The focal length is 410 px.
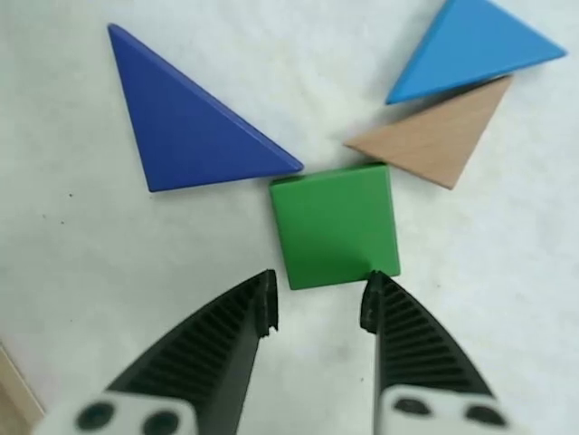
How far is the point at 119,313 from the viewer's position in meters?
0.148

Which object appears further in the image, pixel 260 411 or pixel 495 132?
pixel 260 411

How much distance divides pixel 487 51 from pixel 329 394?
0.123 metres

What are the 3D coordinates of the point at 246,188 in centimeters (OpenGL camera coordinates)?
(-1.7, 0.9, -13.0)

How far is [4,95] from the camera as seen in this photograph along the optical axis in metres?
0.126

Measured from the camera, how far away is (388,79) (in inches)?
4.58

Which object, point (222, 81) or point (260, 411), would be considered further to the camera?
point (260, 411)

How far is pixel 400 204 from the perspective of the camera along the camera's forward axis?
127 mm

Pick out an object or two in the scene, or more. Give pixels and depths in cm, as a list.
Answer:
- plain wooden triangle (439,136): 11.2 cm
- green square (334,222): 12.2 cm
- dark blue triangle (185,131): 11.7 cm
- light blue triangle (470,45): 10.3 cm

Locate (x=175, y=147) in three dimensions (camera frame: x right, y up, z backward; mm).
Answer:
(-36, 21, -119)

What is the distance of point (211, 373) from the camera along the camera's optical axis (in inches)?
3.41

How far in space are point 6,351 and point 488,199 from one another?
183 millimetres

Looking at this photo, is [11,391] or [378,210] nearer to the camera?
[378,210]

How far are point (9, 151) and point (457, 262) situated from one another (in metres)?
0.149

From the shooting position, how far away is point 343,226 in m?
0.122

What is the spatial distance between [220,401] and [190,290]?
0.064 meters

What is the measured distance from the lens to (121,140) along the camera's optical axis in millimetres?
128

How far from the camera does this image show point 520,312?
0.444 feet
